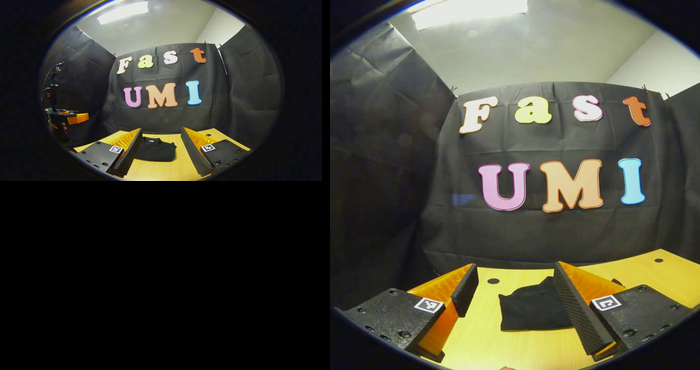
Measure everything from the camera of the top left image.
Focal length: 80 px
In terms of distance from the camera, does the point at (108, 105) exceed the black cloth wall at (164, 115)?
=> Yes.
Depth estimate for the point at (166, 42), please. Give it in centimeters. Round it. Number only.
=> 167
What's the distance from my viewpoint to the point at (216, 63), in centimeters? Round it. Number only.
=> 82
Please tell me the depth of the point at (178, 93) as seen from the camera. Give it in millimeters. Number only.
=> 910
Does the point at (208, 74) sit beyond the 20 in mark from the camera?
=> Yes.
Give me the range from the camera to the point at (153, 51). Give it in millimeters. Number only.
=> 1054
